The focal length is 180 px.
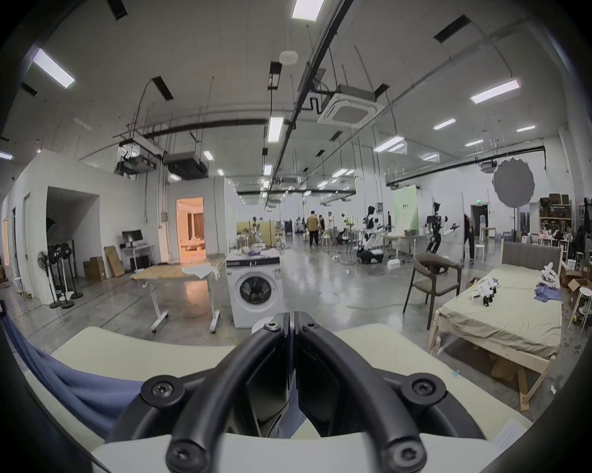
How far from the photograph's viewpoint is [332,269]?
4335mm

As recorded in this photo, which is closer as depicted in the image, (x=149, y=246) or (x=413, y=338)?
(x=413, y=338)

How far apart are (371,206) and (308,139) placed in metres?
5.208

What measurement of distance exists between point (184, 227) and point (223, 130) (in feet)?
14.072

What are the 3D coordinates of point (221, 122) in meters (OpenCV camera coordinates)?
(-1.861, -2.838, 3.718)

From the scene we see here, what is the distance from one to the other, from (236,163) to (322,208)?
490.1 centimetres

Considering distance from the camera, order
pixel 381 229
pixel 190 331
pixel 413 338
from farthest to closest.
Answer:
pixel 381 229
pixel 190 331
pixel 413 338

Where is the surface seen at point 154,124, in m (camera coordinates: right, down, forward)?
(-5.116, -4.057, 4.440)

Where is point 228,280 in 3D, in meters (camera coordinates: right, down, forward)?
(-0.719, 0.473, 1.829)

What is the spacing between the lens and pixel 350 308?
231.0cm

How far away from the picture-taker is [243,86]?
401.7 centimetres

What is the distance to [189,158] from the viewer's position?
469.6 cm

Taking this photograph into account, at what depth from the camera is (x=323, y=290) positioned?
305.9cm

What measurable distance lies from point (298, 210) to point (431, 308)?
769.8 cm

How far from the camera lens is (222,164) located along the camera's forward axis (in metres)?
8.284

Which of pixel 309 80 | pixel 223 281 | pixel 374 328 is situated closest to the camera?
pixel 374 328

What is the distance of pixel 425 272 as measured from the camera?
61.70 inches

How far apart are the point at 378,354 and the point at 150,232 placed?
7.112 meters

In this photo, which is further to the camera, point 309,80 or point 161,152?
point 161,152

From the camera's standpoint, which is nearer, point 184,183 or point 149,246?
point 149,246

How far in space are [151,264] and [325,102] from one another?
6863 millimetres

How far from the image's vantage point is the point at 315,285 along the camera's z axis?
11.062 ft

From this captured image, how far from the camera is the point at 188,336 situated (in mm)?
1613
